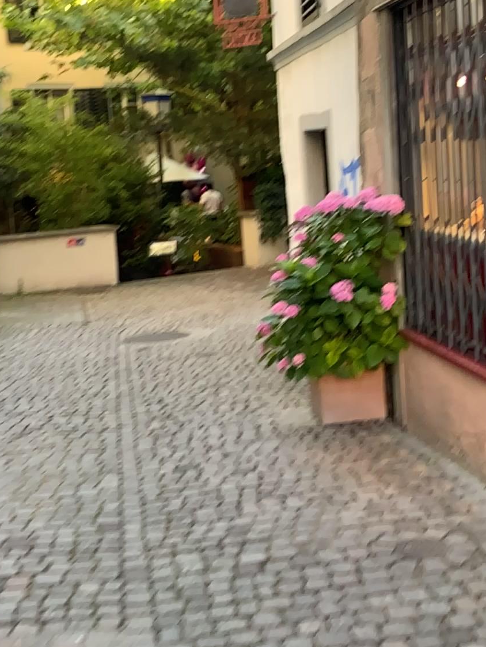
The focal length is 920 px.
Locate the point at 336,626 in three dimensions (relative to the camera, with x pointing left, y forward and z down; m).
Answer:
(-0.29, 2.96, 0.93)

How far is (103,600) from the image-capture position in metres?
3.27

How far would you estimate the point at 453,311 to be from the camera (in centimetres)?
435

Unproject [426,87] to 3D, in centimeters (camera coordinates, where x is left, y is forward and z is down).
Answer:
(-88, 434, -113)

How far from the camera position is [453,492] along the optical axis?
4038 millimetres

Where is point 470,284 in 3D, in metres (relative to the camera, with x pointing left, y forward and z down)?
(-1.01, 4.11, -0.17)

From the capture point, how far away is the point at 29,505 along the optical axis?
4.27m

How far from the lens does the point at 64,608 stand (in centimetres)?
321

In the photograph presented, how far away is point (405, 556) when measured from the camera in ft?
11.2

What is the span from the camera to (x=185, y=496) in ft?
14.1

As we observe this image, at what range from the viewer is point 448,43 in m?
3.99

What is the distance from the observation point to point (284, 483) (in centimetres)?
437
